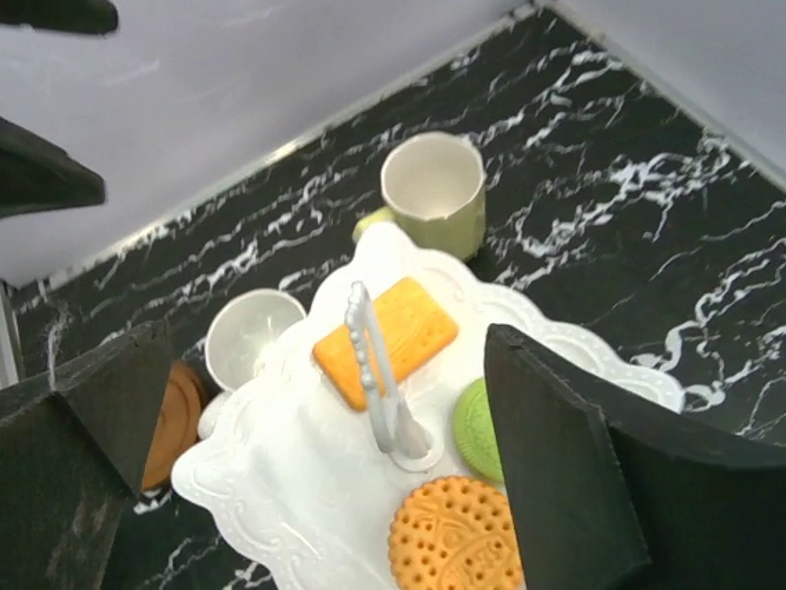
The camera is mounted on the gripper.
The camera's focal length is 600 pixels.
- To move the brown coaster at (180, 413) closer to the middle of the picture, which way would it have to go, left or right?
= right
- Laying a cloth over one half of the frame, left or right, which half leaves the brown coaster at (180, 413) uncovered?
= right
